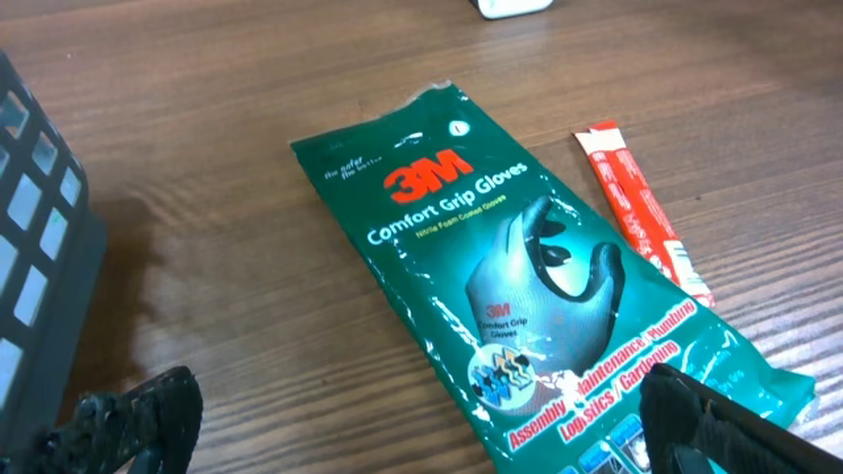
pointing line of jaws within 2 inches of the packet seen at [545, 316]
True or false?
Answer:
false
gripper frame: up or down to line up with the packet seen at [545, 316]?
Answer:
down
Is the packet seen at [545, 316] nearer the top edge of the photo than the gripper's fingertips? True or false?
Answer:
true
